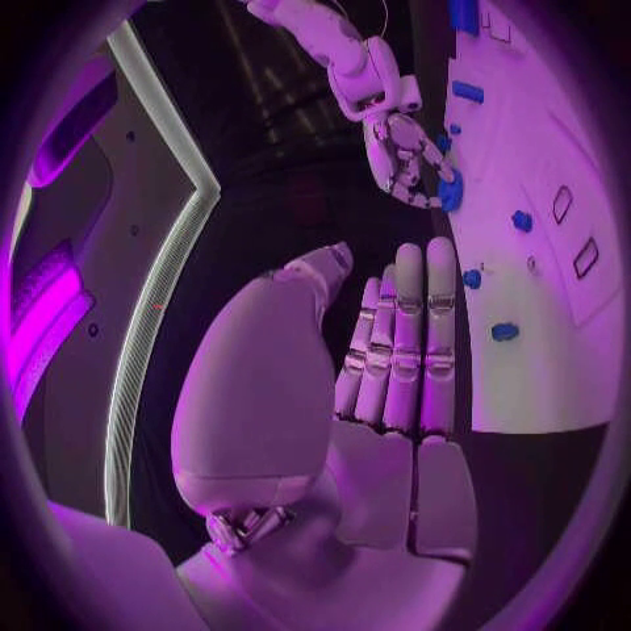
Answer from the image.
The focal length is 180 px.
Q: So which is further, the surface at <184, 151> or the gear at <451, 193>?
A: The surface at <184, 151>.
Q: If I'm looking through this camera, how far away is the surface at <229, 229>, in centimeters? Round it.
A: Approximately 121 cm.
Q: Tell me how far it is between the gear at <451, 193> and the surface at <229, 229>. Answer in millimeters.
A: Approximately 1393 mm.
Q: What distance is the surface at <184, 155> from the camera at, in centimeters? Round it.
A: Approximately 116 cm.
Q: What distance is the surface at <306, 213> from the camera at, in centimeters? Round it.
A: Approximately 96 cm.
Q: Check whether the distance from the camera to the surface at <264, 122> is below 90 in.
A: Yep.
